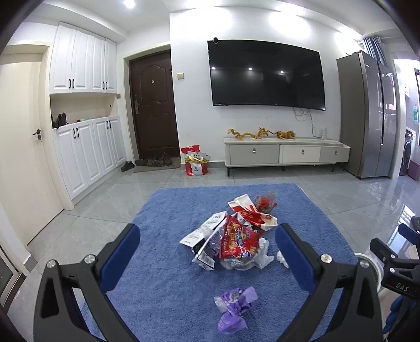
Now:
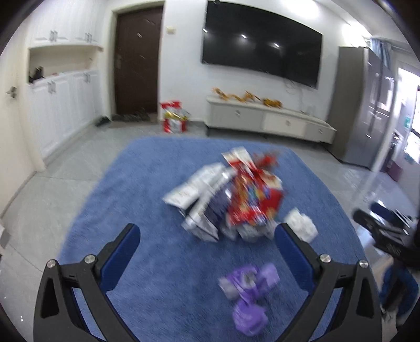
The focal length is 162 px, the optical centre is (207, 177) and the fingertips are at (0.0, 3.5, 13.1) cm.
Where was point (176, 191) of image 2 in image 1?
[189, 234]
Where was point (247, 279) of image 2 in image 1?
[233, 297]
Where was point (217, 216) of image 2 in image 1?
[215, 252]
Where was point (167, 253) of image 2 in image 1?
[180, 279]
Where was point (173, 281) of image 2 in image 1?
[182, 298]
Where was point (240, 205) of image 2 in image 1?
[230, 244]
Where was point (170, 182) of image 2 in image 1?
[185, 227]
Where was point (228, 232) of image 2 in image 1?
[225, 263]
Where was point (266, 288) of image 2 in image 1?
[247, 304]
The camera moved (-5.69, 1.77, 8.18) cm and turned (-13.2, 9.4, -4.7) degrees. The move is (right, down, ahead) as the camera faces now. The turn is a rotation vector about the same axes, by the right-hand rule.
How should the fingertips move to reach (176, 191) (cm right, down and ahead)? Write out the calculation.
Match in image 1: (189, 234)
Lens distortion: too large to triangulate
Depth ≈ 29.7 cm
Right of the camera = (x − centre x) × depth ÷ focal length = (176 − 207) × 29.7 ÷ 162 = -5.7 cm
Down from the camera = (y − centre y) × depth ÷ focal length = (191 − 177) × 29.7 ÷ 162 = 2.6 cm
From the fingertips = (right, down, depth) − fingertips = (-5.7, 2.6, 29.7) − (0.0, 3.5, 13.1) = (-5.7, -0.9, 16.6) cm
Between the fingers? no
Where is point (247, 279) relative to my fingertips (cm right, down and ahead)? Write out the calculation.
Match in image 1: (233, 297)
Lens distortion: large, but it mostly cancels out here
Without the rotation = (233, 297) rotated by (13.2, -9.4, 4.7) degrees = (197, 247)
Disparity in x = 197 − 247 = -50 px
Pixels from centre = 197 − 207 = -10 px
Depth = (focal length × move right − pixels from centre × move ahead) ÷ disparity = (162 × (-5.69) − (-10) × 8.18) ÷ (-50) = (-921.78 − (-81.8)) ÷ (-50) = -839.98 ÷ (-50) = 16.8 cm
Right of the camera ≈ 5.0 cm
Down from the camera ≈ 12.8 cm
From the fingertips = (right, down, depth) − fingertips = (5.0, 12.8, 16.8) − (0.0, 3.5, 13.1) = (5.0, 9.3, 3.7) cm
Between the fingers? no
